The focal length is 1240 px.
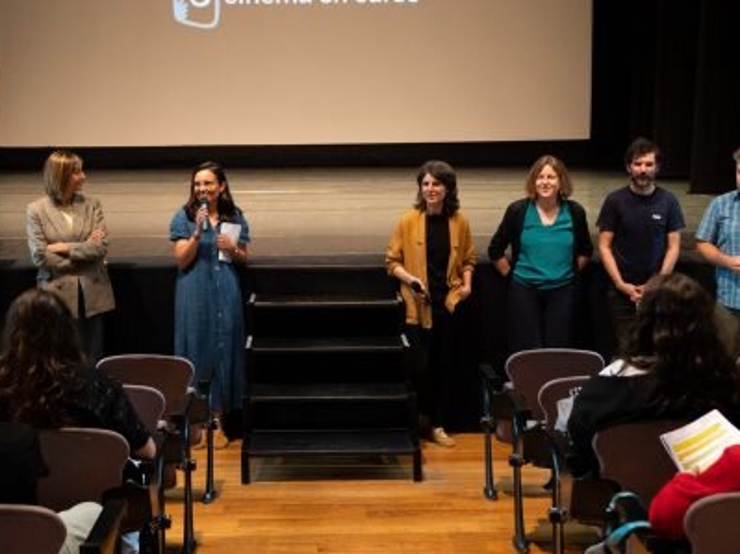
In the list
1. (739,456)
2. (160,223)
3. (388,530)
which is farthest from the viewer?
(160,223)

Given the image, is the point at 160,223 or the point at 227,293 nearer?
the point at 227,293

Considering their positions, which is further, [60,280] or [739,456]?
[60,280]

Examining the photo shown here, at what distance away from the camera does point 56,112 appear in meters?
10.2

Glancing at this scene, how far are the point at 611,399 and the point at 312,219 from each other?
4.66 m

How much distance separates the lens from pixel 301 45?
10.1 m

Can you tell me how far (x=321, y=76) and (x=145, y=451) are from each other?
6631 millimetres

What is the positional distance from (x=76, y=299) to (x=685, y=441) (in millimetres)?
3535

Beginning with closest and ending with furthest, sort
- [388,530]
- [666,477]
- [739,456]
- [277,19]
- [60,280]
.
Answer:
[739,456], [666,477], [388,530], [60,280], [277,19]

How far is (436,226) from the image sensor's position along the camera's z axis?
602 cm

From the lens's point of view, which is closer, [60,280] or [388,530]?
[388,530]

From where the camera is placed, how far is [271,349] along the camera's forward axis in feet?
20.5

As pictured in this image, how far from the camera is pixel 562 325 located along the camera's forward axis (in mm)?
6023

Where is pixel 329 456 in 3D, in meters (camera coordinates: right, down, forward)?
(-0.20, 0.88, 6.11)

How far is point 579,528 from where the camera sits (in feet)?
16.6

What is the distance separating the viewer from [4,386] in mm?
3540

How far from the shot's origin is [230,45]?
32.9 ft

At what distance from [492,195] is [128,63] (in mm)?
3193

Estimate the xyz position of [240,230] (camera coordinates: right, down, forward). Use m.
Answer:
(-0.65, -0.23, 6.15)

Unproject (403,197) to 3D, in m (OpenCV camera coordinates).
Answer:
(0.24, -0.58, 9.02)

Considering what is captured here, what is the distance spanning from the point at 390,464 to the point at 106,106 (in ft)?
17.3

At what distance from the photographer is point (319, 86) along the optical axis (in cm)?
1013

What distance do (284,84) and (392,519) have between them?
18.6ft
